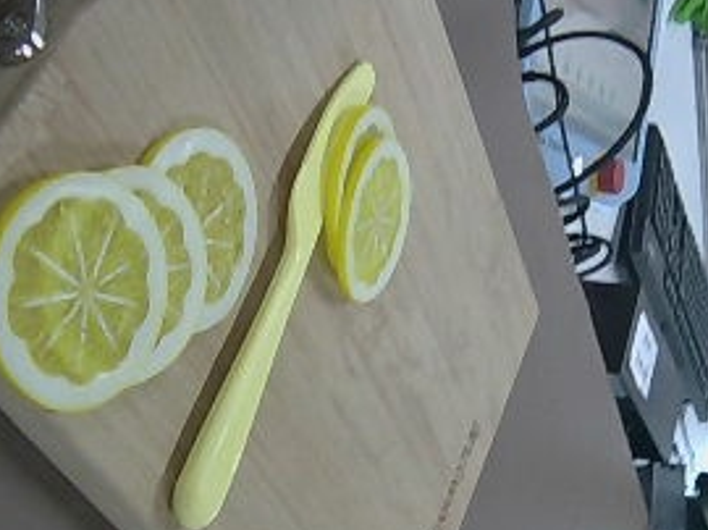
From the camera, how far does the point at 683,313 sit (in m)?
1.270

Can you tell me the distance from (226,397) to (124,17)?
0.371 ft

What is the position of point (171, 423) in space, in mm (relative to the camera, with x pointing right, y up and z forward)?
(-52, -46, 354)

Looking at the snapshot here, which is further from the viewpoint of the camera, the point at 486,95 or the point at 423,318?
the point at 486,95

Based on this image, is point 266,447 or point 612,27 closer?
point 266,447

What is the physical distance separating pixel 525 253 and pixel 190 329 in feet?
1.068

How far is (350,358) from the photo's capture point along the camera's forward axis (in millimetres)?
446

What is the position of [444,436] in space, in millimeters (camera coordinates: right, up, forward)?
(40, -75, 529)

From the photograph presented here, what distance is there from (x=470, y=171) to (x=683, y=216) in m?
0.791

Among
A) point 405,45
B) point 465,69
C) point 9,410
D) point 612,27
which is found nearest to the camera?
point 9,410

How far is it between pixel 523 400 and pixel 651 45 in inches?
19.60

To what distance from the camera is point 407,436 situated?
0.496m

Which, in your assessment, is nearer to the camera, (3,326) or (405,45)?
(3,326)

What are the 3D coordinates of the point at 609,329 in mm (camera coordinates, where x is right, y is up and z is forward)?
(206, -52, 973)

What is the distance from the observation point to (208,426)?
0.360 m

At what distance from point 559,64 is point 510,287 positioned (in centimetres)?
33.9

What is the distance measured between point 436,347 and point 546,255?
173 mm

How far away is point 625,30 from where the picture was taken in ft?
3.249

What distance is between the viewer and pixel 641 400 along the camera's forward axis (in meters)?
1.029

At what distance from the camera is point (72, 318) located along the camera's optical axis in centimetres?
30.2

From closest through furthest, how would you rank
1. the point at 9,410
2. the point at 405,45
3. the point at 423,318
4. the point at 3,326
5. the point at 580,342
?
the point at 3,326 < the point at 9,410 < the point at 405,45 < the point at 423,318 < the point at 580,342

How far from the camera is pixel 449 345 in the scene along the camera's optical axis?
1.722ft

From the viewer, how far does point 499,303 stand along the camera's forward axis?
57.0 cm
